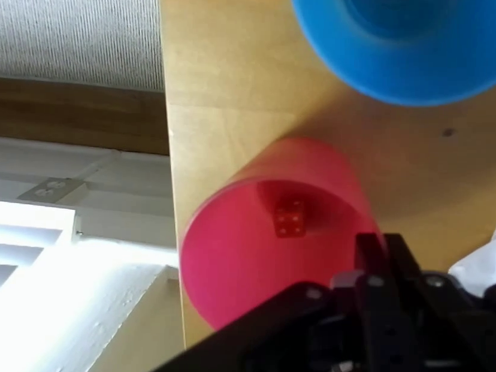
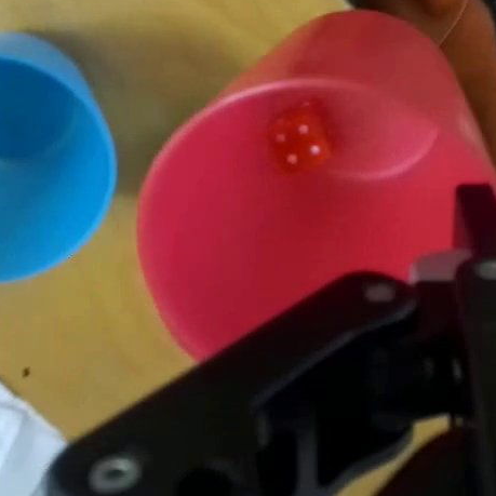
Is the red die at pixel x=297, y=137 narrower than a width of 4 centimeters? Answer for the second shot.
yes
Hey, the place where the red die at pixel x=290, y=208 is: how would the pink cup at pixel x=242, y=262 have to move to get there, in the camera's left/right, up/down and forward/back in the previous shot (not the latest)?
2.3 centimeters right, 2.6 centimeters up and 2.0 centimeters forward
